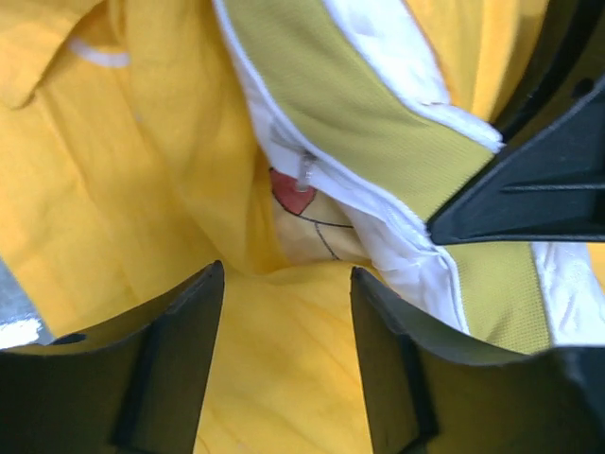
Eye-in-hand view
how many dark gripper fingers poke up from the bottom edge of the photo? there are two of them.
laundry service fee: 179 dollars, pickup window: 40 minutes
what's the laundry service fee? 179 dollars
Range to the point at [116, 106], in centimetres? Looks like 17.5 cm.
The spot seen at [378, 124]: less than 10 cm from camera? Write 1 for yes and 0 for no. 0
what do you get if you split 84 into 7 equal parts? each part is 12.
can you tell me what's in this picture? it's a close-up of rumpled yellow fabric with some white-edged cloth on top, and black gripper parts around the edges.
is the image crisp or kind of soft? kind of soft and blurry
